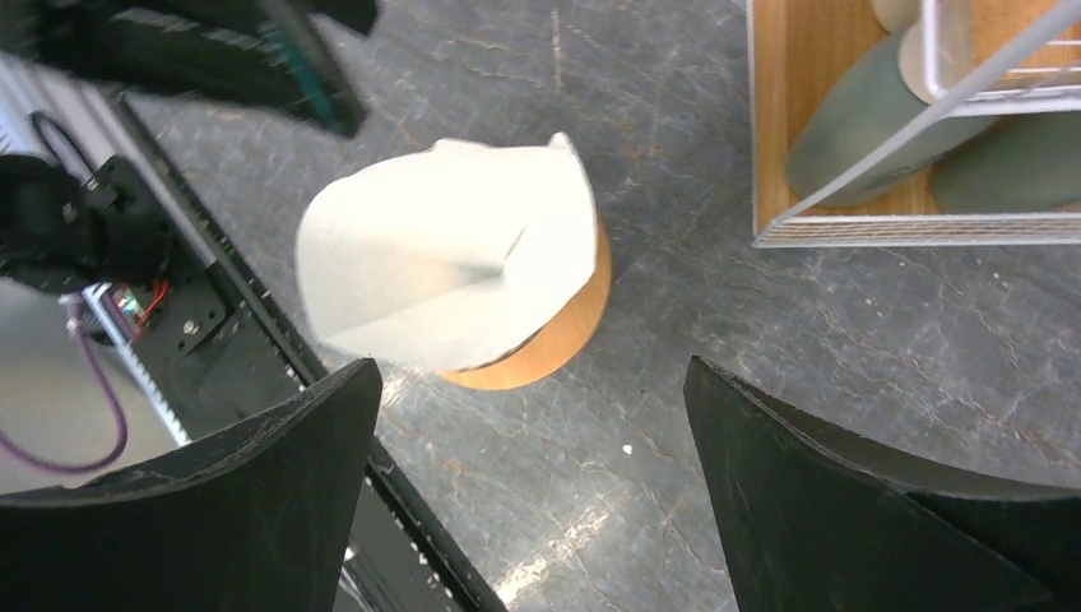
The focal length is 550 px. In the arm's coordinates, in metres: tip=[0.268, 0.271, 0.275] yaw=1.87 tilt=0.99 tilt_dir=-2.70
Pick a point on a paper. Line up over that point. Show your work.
Paper: at (448, 236)
Spot straight below the gripper: (611, 363)
Offset right in the image ≈ -0.041 m
Offset up in the image ≈ 0.048 m
Image right, in the arm's axes = (cos(yaw), sin(yaw)) = (cos(1.87), sin(1.87)) = (-0.295, 0.956)
Image up, in the arm's axes = (-sin(yaw), cos(yaw)) = (-0.956, -0.295)
Move = offset right * image right + offset up * image up = -0.041 * (-0.295, 0.956) + 0.048 * (-0.956, -0.295) = (-0.034, -0.053) m
Goal = tip + move = (0.268, 0.271) + (-0.034, -0.053) = (0.234, 0.218) m
Length of the move = sqrt((-0.034)^2 + (-0.053)^2) = 0.063 m
Lined up already (within 0.02 m)? 0.063 >= 0.02, so no
